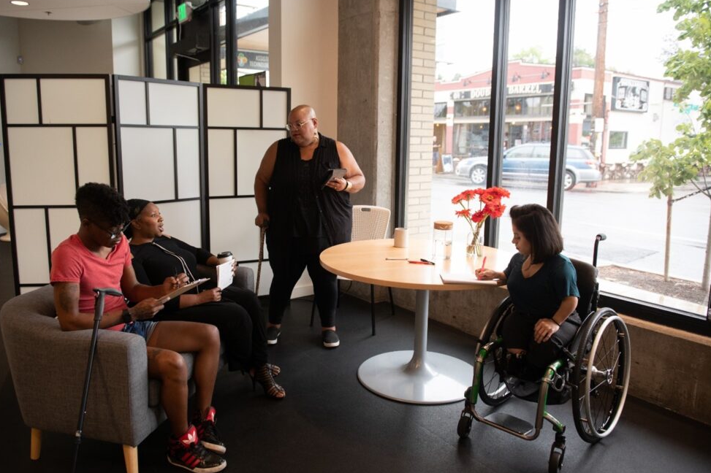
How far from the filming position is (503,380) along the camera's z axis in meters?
2.50

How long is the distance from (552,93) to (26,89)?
3343 mm

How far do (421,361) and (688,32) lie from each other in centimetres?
221

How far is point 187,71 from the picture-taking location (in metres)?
7.21

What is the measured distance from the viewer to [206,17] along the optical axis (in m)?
6.38

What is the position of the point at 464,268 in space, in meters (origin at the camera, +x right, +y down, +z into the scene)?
(0.56, 0.17, 2.82)

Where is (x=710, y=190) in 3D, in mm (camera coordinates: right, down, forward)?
(1771, -231, 2727)

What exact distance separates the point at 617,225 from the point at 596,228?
5.3 inches

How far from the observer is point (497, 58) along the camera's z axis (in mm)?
3707

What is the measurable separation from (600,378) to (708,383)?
1.62 ft

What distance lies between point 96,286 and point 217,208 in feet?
7.26

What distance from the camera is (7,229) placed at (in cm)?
753

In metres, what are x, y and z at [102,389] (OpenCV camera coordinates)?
(-0.94, 0.57, 2.04)

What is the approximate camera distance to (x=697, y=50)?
270cm

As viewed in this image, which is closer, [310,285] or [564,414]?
[564,414]

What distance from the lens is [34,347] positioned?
6.76ft

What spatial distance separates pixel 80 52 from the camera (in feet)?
28.7

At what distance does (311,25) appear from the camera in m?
4.60

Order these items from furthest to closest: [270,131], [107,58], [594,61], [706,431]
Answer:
1. [107,58]
2. [270,131]
3. [594,61]
4. [706,431]

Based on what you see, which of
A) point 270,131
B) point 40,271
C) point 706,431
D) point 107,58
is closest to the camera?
point 706,431

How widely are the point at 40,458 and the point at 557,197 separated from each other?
10.0 ft

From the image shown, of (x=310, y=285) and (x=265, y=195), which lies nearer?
(x=265, y=195)

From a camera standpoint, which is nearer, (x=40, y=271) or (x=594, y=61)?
(x=594, y=61)
